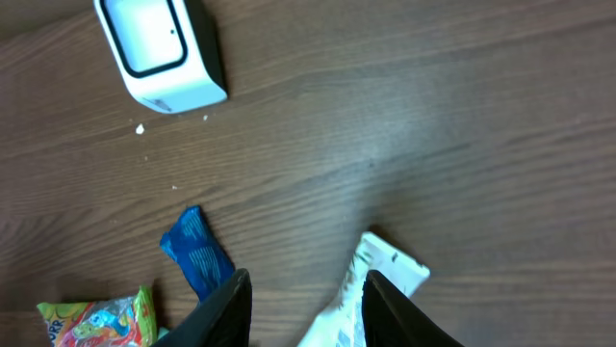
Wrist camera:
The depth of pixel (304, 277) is 33.1 cm.
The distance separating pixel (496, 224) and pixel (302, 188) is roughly 18.8 cm.
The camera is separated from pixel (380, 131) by 31.4 cm.
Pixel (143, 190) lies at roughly 37.9 cm from the camera.
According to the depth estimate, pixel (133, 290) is 38.2 cm from the camera.
